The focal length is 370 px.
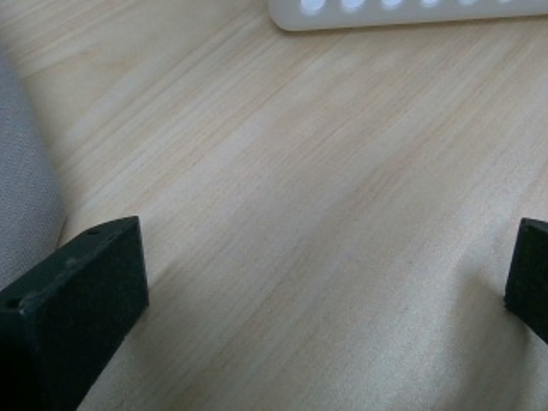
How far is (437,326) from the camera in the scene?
9.3cm

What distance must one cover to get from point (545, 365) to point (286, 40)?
0.131m

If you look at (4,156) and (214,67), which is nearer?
(4,156)

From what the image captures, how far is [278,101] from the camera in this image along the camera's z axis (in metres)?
0.128

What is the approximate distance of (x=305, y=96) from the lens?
12.8 cm

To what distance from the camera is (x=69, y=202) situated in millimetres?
114

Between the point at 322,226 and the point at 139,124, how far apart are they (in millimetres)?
70

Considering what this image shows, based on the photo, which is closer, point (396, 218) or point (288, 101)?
point (396, 218)

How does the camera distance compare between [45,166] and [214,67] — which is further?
[214,67]

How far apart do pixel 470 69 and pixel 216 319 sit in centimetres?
12.2

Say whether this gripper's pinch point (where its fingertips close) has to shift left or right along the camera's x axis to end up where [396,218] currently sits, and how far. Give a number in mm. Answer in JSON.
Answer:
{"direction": "right", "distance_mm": 20}

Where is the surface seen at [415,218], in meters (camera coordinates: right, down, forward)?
(0.041, 0.004, 0.106)

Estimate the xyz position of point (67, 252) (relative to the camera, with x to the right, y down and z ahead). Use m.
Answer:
(-0.037, 0.008, 0.068)

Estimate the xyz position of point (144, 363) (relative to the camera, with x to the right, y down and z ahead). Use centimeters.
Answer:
(-3.2, 3.9, 9.2)

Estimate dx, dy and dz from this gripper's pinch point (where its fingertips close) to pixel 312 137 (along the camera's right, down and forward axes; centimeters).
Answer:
(-0.3, -2.9, 0.8)

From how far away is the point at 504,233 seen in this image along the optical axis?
10.3cm

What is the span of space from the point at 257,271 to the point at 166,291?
0.025 metres

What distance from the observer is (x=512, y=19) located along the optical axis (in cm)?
14.2

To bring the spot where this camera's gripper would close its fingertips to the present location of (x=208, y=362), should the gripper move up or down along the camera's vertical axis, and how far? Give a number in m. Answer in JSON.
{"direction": "down", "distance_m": 0.031}

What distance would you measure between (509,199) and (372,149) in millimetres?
43

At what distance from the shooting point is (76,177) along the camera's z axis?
0.117 m

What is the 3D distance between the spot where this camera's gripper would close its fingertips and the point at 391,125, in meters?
0.042

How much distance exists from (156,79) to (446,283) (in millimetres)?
116

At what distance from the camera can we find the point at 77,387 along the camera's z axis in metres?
0.062

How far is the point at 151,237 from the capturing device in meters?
0.108
